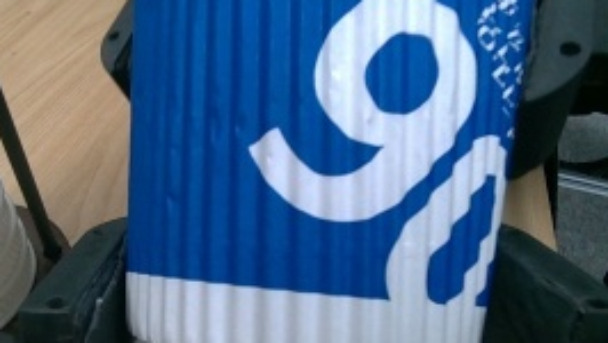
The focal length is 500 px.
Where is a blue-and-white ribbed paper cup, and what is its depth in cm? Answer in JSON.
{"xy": [330, 62], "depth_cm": 5.7}
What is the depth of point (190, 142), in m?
0.062
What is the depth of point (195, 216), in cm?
6.3
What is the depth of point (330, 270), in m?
0.061
